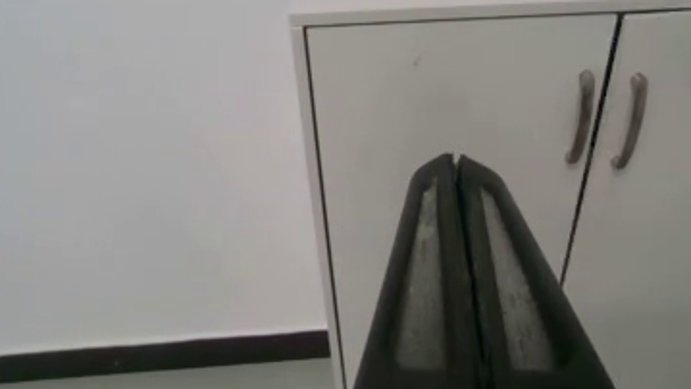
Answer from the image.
Q1. From the viewpoint of this shot, is the surface at <25, 181> under 1.9 meters away? Answer yes or no.
A1. yes

Q2. is the surface at <659, 233> nearer to camera compared to the surface at <260, 253>
Answer yes or no.
A2. yes

Q3. What distance separates the surface at <176, 318> from the camera?
A3. about 1.021 meters

Q4. Tell me the distance from the viewpoint to the surface at <588, 79>.
A4. about 0.477 meters

Q5. Tell me if the surface at <79, 355> is nearer to the camera than 0.7 meters. Answer yes or no.
A5. no

Q6. If I'm looking through this camera, how far away is the surface at <684, 364>?
A6. about 0.737 meters

